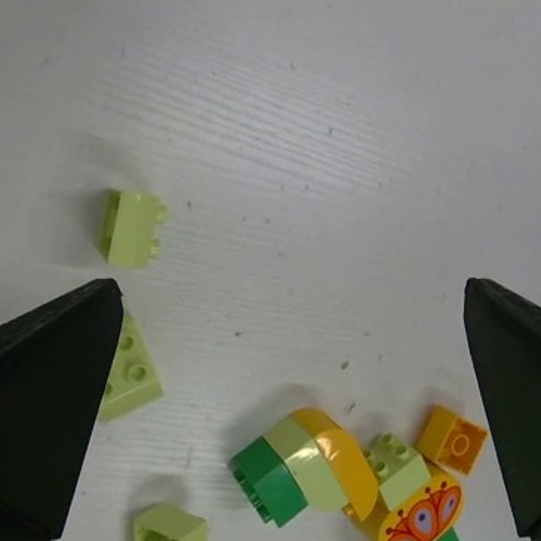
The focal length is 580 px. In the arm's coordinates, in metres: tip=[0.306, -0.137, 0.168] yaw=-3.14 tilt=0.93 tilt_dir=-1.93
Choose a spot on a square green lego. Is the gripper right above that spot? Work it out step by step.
Square green lego: pixel (400, 469)
Where the gripper would land: (165, 249)
Gap right in the image ≈ 0.125 m
Gap up in the image ≈ -0.128 m
Image right, in the arm's axes = (cos(yaw), sin(yaw)) = (cos(-3.14), sin(-3.14)) = (-1.000, -0.002)
Image up, in the arm's axes = (-sin(yaw), cos(yaw)) = (0.002, -1.000)
Move = gap right · image right + gap up · image up = 0.125 · (-1.000, -0.002) + (-0.128) · (0.002, -1.000) = (-0.125, 0.128) m
Goal = tip + move = (0.306, -0.137) + (-0.125, 0.128) = (0.181, -0.009) m
Length of the move = √((-0.125)² + 0.128²) = 0.179 m
Lined up (within 0.02 m)? 0.179 ≥ 0.02, so no
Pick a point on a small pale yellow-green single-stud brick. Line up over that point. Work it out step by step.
Small pale yellow-green single-stud brick: pixel (288, 436)
Where the gripper would land: (165, 249)
Gap right in the image ≈ 0.061 m
Gap up in the image ≈ -0.102 m
Image right, in the arm's axes = (cos(yaw), sin(yaw)) = (cos(-3.14), sin(-3.14)) = (-1.000, -0.002)
Image up, in the arm's axes = (-sin(yaw), cos(yaw)) = (0.002, -1.000)
Move = gap right · image right + gap up · image up = 0.061 · (-1.000, -0.002) + (-0.102) · (0.002, -1.000) = (-0.061, 0.102) m
Goal = tip + move = (0.306, -0.137) + (-0.061, 0.102) = (0.245, -0.035) m
Length of the move = √((-0.061)² + 0.102²) = 0.119 m
Already lined up (within 0.02 m)? 0.119 ≥ 0.02, so no
